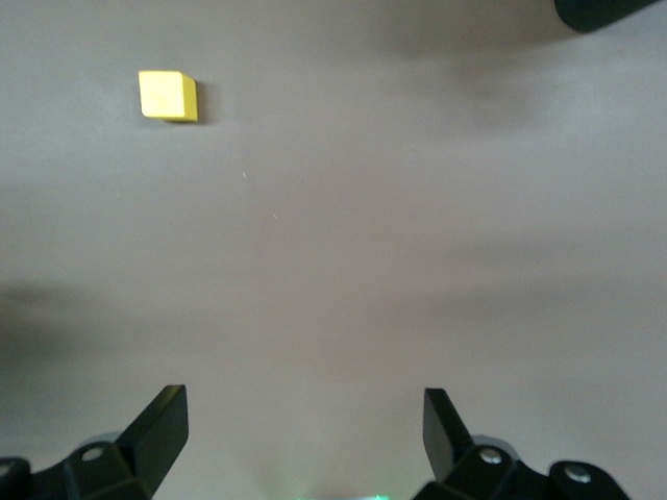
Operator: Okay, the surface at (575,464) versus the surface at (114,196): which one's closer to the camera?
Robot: the surface at (575,464)
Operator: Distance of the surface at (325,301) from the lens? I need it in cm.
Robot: 57.3 cm
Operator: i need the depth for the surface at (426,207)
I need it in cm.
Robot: 54.4 cm
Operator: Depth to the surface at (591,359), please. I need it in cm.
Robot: 59.8 cm
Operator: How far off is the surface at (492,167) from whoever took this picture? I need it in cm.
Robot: 53.2 cm
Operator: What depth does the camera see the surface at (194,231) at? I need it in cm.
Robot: 54.8 cm
